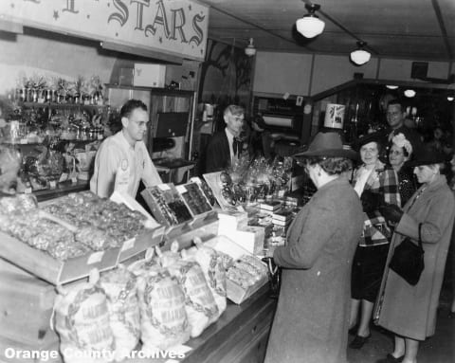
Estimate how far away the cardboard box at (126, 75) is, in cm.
660.9
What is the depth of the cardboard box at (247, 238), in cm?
317.2
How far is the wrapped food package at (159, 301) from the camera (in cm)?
197.5
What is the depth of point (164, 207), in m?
2.64
